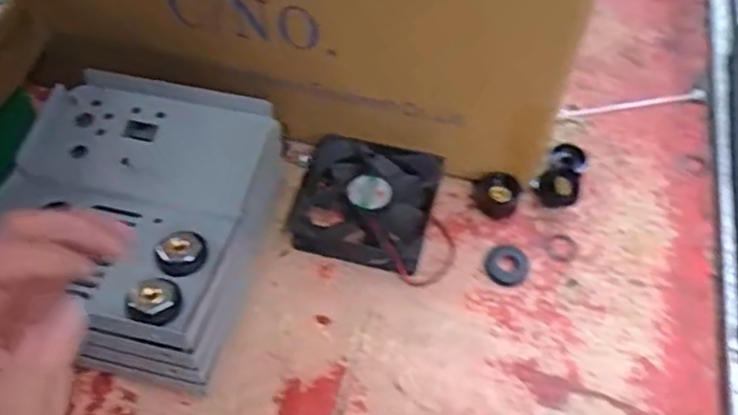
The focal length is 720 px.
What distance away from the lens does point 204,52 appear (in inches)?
20.77

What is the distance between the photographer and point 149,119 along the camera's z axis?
1.641 ft

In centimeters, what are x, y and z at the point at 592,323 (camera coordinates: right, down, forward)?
(15.1, 7.8, 48.3)

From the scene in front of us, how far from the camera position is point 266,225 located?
1.680 ft

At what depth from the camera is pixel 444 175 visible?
54.1 cm

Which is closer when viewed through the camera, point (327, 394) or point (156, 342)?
point (156, 342)

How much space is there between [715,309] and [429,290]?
0.194 m

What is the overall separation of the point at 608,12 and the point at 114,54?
43.7 cm

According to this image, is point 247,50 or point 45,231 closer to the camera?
point 45,231

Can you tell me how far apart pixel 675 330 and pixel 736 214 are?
0.348 feet

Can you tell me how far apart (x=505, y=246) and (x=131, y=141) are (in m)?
0.273

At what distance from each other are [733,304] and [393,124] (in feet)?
0.860

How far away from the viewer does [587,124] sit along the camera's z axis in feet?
1.928

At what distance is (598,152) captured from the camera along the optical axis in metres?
0.569

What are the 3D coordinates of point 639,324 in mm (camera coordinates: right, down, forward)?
(183, 79, 484)

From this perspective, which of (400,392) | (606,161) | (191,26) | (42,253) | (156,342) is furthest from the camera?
(606,161)

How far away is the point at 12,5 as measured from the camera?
525 mm

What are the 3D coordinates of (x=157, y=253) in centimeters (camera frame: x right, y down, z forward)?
(-12.6, 2.8, 42.8)

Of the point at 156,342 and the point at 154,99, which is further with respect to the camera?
the point at 154,99

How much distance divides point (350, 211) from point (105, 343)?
0.638 feet

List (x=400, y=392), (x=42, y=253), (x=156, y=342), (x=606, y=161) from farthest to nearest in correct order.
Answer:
(x=606, y=161)
(x=400, y=392)
(x=156, y=342)
(x=42, y=253)

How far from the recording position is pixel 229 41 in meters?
0.503

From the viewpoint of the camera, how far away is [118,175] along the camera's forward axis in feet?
1.585
